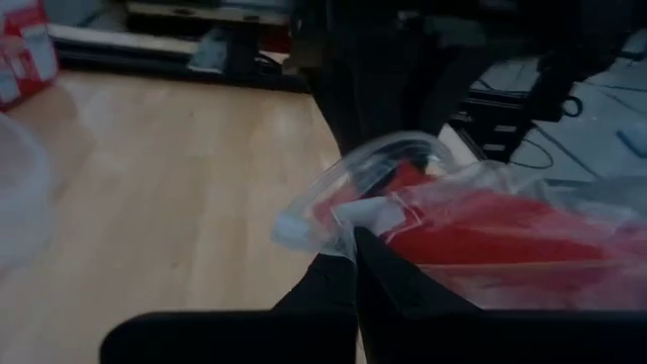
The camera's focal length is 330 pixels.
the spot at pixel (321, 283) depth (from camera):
6.7cm
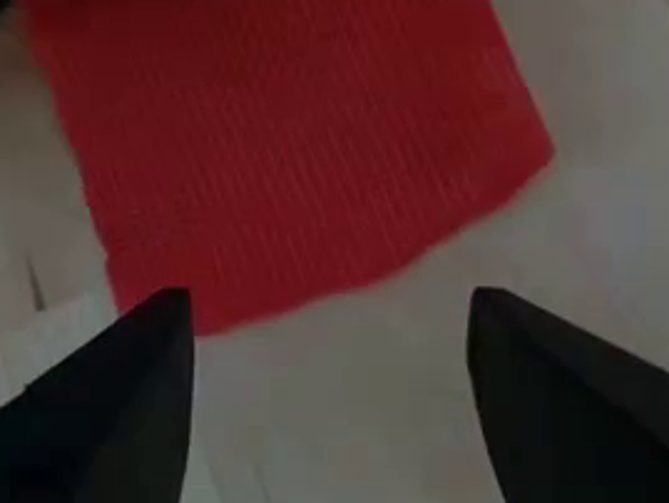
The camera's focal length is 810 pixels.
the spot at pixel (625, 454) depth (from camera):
7.3cm
